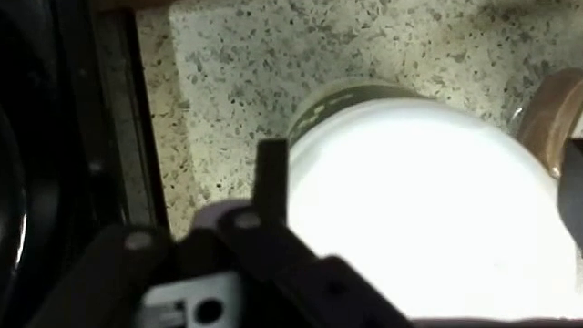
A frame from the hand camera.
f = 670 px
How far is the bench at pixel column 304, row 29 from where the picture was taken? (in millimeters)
372

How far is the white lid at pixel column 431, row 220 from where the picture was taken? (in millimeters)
181

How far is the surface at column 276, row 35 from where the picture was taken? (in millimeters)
373

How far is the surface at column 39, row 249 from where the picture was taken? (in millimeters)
340

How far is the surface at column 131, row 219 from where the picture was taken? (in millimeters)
338

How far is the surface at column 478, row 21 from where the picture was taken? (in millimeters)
369

